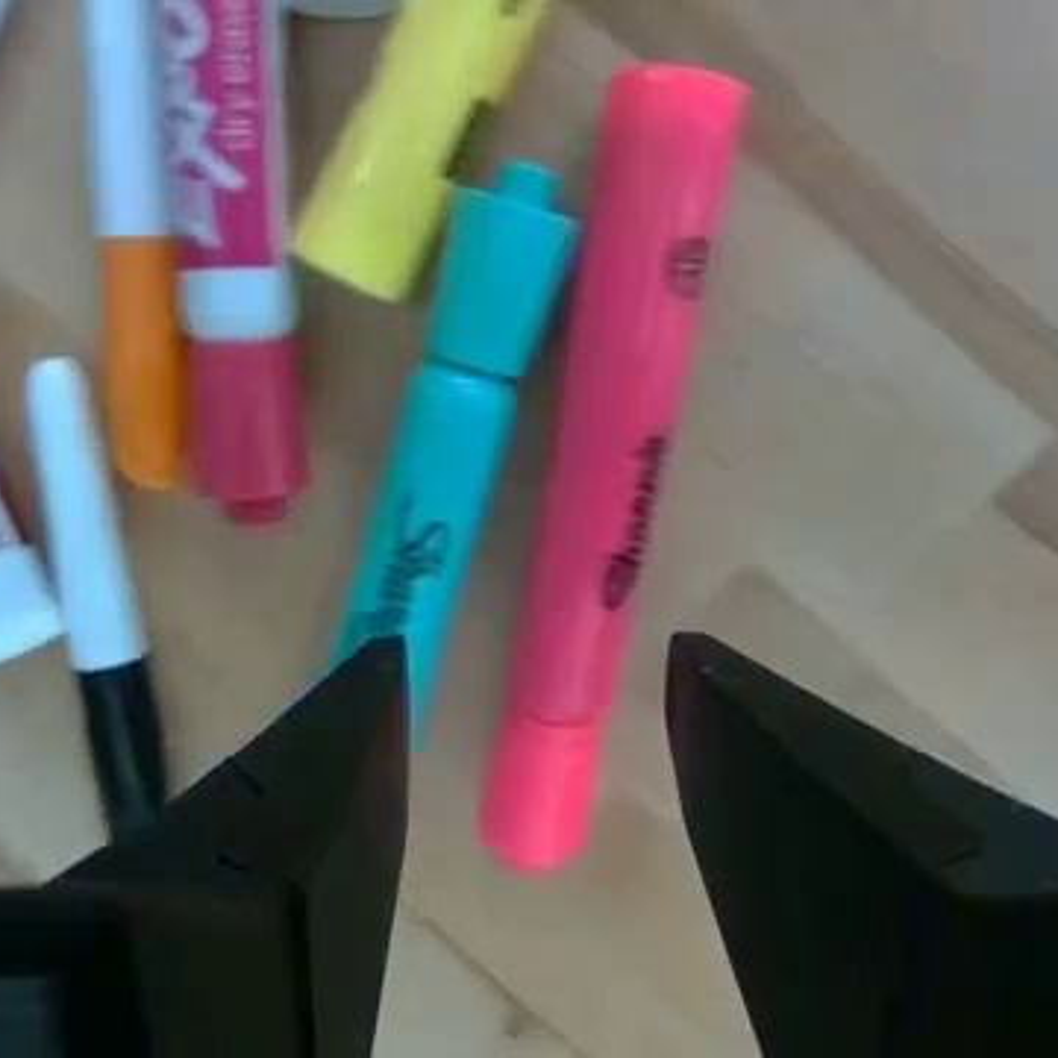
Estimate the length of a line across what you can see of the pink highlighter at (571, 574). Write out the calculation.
Physical size: about 11.8 cm
Opposite edges: (508, 864), (683, 66)
Size in the image = sqrt((683 - 508)^2 + (864 - 66)^2) = 817 px
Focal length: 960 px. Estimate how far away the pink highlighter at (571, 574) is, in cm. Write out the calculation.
Depth = focal length * physical size / size in the image = 960 * 11.8 / 817 = 13.9 cm
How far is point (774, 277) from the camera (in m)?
0.142
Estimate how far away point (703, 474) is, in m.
0.150
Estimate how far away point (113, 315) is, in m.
0.146
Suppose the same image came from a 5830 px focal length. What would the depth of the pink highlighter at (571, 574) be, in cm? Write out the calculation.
Depth = focal length * physical size / size in the image = 5830 * 11.8 / 817 = 84.2 cm
